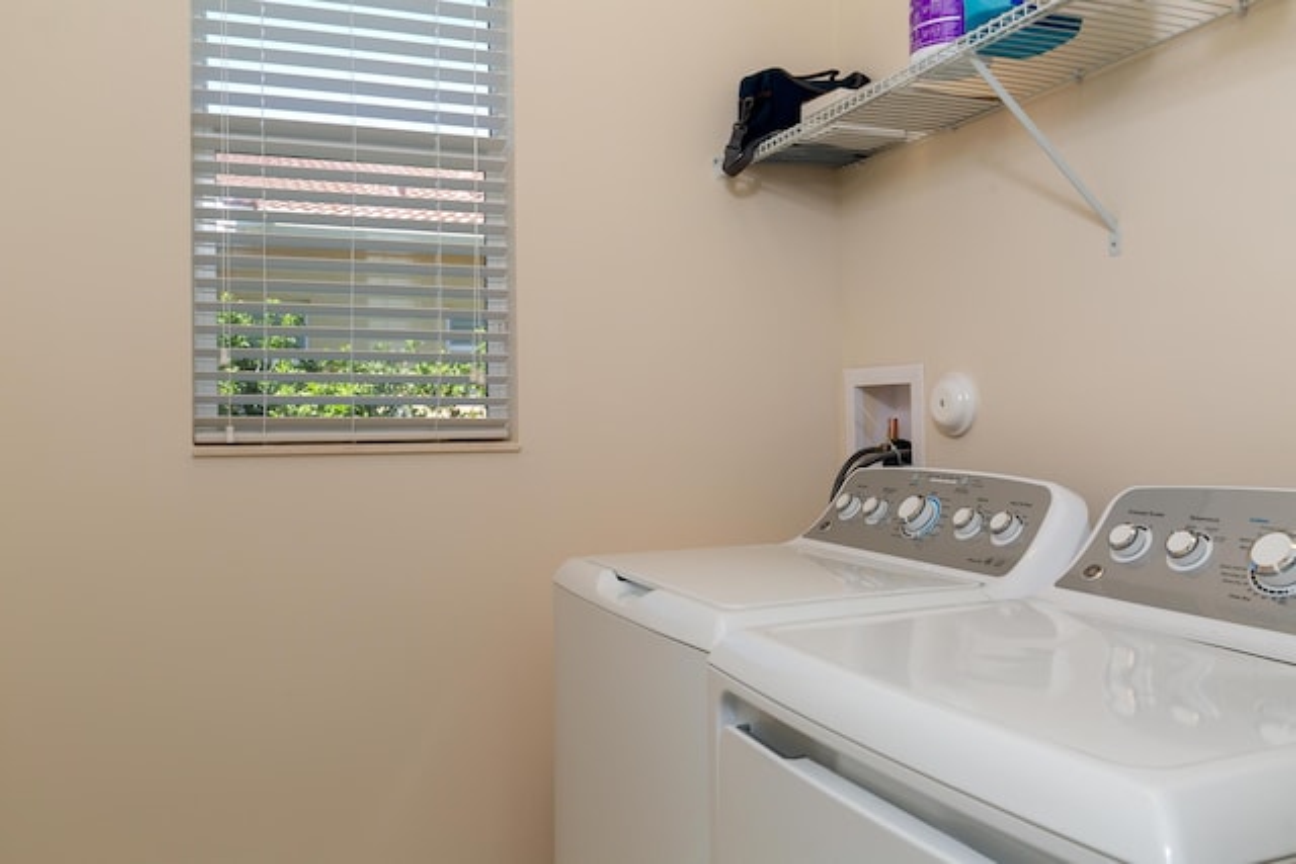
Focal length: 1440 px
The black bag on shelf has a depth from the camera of 2.79 m.
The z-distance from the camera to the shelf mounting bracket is 2.25 m.
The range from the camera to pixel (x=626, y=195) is 2.83 m.
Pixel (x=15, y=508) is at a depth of 2.45 m.
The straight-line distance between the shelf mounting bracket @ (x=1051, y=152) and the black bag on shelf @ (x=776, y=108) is 0.69 m.
